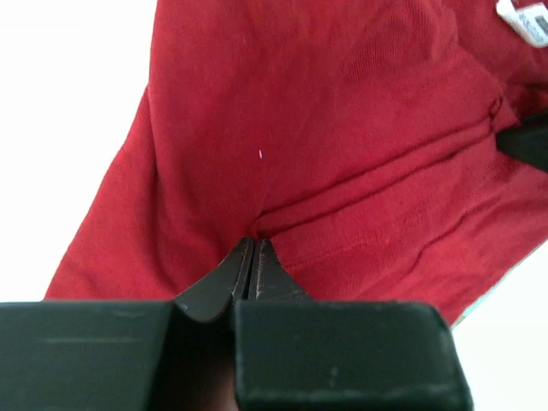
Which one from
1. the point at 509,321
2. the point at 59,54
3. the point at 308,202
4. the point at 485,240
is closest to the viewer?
the point at 59,54

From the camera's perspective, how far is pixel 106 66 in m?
0.11

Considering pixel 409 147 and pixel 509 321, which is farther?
pixel 509 321

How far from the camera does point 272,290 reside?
8.8 cm

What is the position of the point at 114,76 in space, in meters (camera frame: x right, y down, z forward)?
(-0.053, -0.046, 0.116)

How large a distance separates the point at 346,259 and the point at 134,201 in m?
0.10

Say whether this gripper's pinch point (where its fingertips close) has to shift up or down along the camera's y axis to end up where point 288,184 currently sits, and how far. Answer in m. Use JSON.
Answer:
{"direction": "up", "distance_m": 0.027}

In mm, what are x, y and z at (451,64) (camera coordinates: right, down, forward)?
(77, -60, 139)

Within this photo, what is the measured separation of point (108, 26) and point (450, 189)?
161 mm

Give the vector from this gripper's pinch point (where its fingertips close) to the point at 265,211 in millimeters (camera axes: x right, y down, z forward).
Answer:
(4, -15, 2)

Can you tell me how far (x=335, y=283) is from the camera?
17.2 centimetres

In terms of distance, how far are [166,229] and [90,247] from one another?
0.03 m

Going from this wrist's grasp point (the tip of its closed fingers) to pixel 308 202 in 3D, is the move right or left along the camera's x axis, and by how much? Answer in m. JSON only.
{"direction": "right", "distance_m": 0.024}

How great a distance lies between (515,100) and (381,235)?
0.09 meters

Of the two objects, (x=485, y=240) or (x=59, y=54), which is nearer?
(x=59, y=54)

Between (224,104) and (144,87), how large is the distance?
1.15 inches

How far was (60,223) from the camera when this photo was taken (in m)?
0.14

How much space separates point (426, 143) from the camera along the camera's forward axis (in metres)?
0.15

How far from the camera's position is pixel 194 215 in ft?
0.47

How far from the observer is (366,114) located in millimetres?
140

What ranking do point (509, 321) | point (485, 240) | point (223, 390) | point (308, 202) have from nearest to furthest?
point (223, 390) → point (308, 202) → point (485, 240) → point (509, 321)

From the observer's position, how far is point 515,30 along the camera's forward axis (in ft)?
0.46

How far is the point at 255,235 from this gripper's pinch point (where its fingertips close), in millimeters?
7

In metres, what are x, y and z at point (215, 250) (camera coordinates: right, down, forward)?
(-0.024, 0.019, 0.153)

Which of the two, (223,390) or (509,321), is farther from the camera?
(509,321)

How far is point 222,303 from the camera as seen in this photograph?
0.08 metres

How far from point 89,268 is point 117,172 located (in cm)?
4.8
